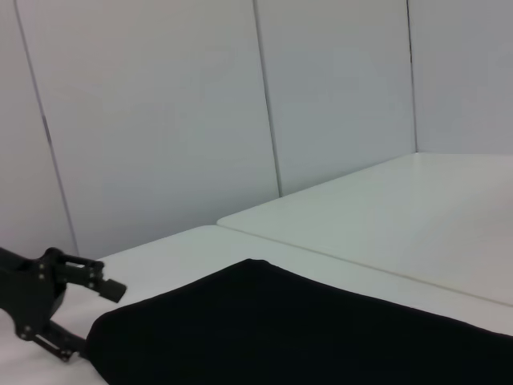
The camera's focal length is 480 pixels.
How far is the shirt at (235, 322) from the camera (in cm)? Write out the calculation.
True size ≈ 36.2 cm
Edge pixels: (94, 322), (462, 322)
Size in pixels = 462 - 94 = 368 px
Depth = focal length * true size / size in pixels = 480 * 36.2 / 368 = 47.2 cm
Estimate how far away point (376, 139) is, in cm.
112.0
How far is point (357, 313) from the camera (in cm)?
46.8
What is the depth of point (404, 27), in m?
1.11
